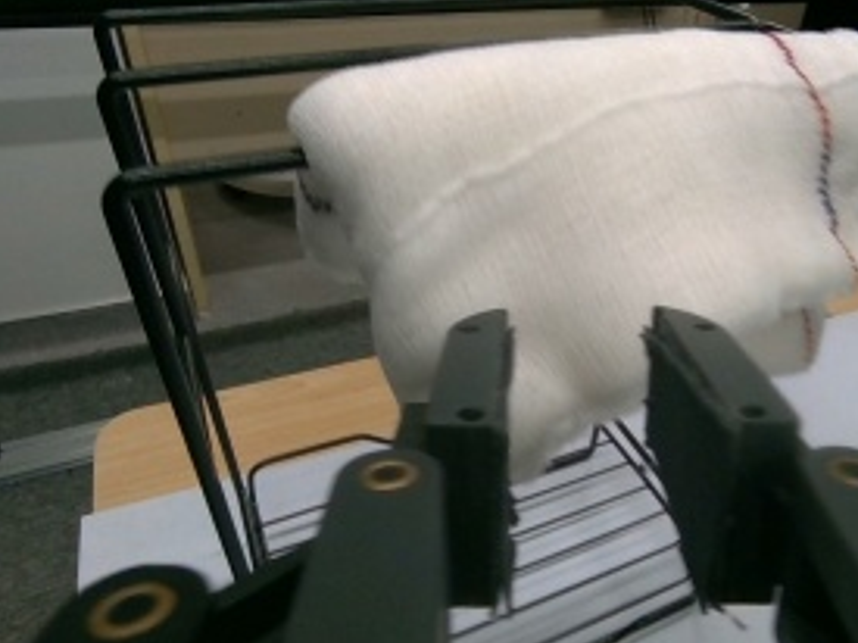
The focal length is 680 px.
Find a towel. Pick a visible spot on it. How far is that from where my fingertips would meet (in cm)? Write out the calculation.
Where the fingertips would meet: pixel (566, 372), depth ≈ 11.4 cm
Towel: pixel (566, 179), depth ≈ 13.2 cm
Forward = object depth - fingertip depth = 13.2 - 11.4 = 1.8 cm
Right of the fingertips ≈ 0.2 cm
Down from the fingertips ≈ -3.6 cm
Total distance = √(forward² + right² + down²) = √(1.8² + 0.2² + (-3.6)²) = 4.0 cm
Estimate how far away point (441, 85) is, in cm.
12.7
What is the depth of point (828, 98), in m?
0.153
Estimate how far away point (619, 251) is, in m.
0.132
